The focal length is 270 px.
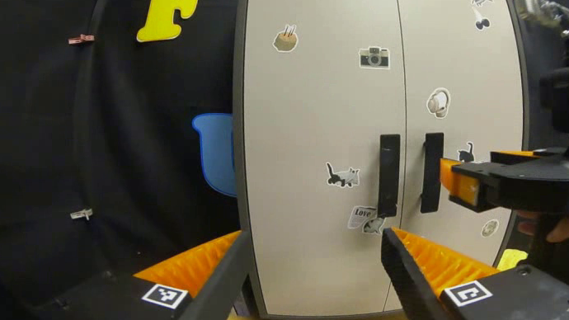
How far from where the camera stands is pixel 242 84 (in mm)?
388

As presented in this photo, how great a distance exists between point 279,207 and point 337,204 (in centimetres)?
9.4

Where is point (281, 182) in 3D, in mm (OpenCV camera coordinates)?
(-5, 41, 417)

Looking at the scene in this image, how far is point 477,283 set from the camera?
0.073 meters

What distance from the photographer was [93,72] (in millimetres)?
725

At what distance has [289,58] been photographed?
37.3cm

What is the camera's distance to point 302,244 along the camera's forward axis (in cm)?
44.2

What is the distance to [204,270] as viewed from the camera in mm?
117

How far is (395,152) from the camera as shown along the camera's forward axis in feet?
1.161

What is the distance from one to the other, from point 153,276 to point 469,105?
476 millimetres

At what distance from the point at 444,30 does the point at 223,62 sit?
0.650m

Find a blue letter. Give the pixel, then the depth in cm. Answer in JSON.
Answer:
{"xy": [214, 151], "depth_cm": 81.5}

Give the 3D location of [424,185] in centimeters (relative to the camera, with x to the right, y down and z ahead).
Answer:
(21.3, 5.3, 36.8)

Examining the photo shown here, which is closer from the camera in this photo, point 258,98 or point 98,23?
point 258,98

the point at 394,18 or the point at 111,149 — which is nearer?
the point at 394,18

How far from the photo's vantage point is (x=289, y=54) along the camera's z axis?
0.371 m

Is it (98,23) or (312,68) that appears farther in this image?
(98,23)

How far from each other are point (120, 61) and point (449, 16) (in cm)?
98.1

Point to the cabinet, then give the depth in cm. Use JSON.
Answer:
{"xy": [316, 57], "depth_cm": 36.8}
